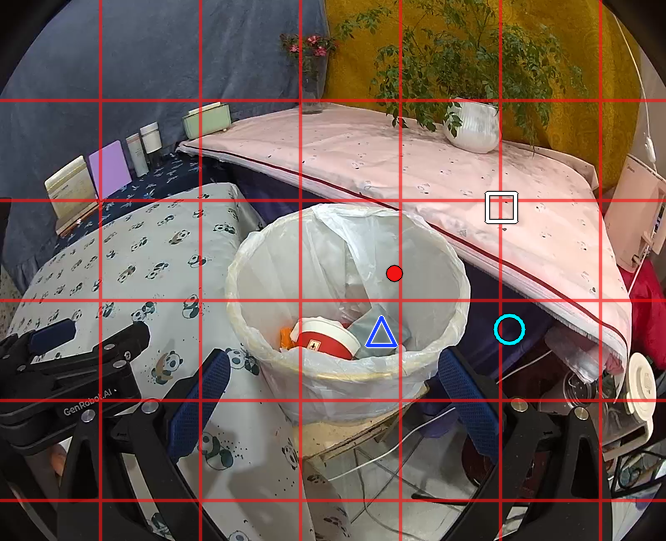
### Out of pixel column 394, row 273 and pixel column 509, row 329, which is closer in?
pixel column 394, row 273

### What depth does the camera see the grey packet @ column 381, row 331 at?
around 15.0 in

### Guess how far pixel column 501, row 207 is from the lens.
around 12.3 in

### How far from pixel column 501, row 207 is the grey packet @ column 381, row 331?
around 10.4 in

